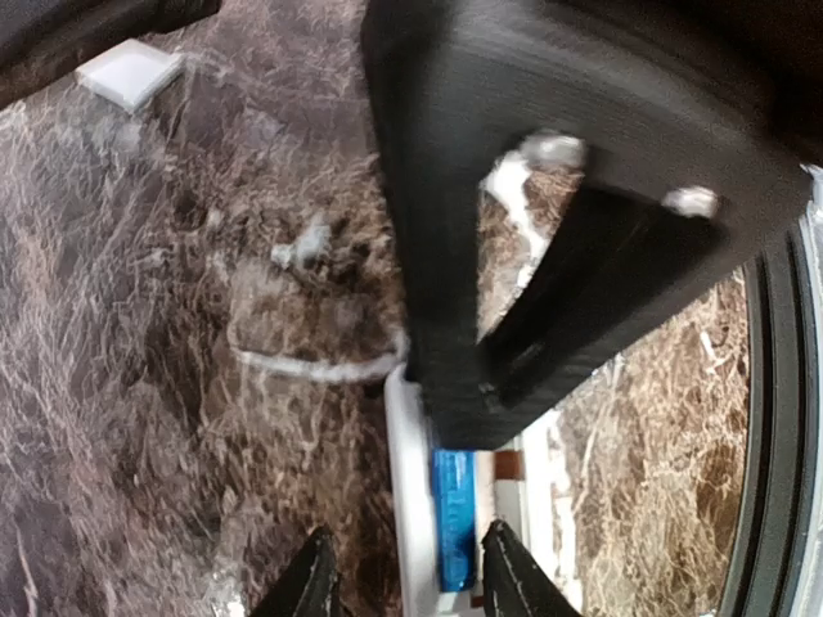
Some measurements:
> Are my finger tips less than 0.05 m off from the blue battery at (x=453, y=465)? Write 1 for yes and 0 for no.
1
